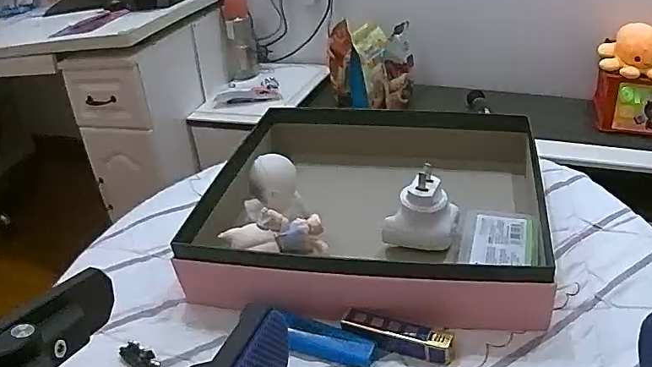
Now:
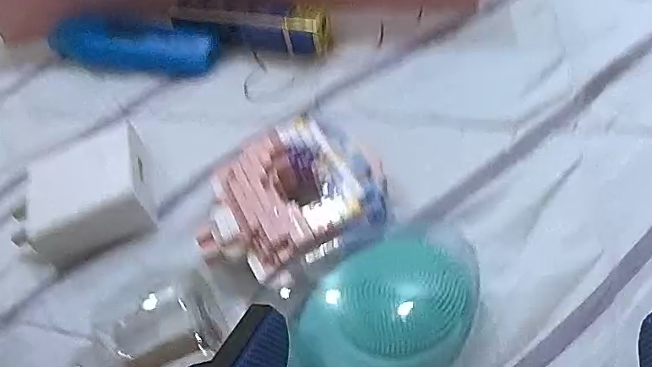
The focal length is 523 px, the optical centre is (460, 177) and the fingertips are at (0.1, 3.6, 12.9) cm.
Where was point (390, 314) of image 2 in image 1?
out of view
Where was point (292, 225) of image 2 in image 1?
out of view
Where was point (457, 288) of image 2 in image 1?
out of view
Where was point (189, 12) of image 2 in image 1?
[355, 324]
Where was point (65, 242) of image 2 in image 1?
out of view
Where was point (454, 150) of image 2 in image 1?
out of view
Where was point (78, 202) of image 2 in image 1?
out of view
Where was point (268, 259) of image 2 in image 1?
out of view
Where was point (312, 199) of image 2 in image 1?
out of view
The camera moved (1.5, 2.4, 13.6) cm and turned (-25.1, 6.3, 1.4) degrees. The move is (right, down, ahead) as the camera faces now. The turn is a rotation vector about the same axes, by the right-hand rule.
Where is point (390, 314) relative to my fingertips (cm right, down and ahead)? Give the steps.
In image 1: out of view, so can't triangulate
Estimated depth ≈ 12.8 cm
Right of the camera ≈ -1.8 cm
Down from the camera ≈ 3.5 cm
From the fingertips = (right, down, depth) − fingertips = (-1.8, 3.5, 12.8) − (0.1, 3.6, 12.9) = (-1.9, -0.1, -0.1) cm
Between the fingers? yes
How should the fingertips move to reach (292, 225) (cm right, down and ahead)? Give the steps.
In image 1: out of view, so can't triangulate
Estimated depth ≈ 14.4 cm
Right of the camera ≈ -4.8 cm
Down from the camera ≈ 1.4 cm
From the fingertips = (right, down, depth) − fingertips = (-4.8, 1.4, 14.4) − (0.1, 3.6, 12.9) = (-4.9, -2.2, 1.5) cm
Between the fingers? no
